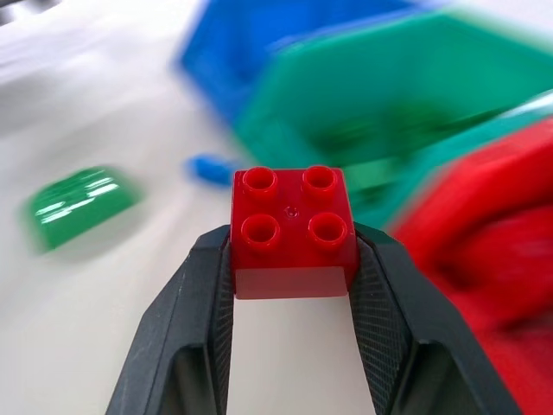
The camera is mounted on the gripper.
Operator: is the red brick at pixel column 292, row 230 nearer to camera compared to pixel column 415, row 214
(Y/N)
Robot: Y.
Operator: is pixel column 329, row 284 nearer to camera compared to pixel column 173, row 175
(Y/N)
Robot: Y.
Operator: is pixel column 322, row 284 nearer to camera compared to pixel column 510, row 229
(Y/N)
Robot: Y.
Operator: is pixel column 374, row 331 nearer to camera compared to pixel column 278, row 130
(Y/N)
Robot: Y.
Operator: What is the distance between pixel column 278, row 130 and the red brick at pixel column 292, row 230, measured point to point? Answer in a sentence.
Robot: A straight line from pixel column 278, row 130 to the red brick at pixel column 292, row 230 would be 14 cm long.
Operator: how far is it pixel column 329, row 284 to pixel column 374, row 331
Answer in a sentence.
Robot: Between pixel column 329, row 284 and pixel column 374, row 331, the distance is 2 cm.
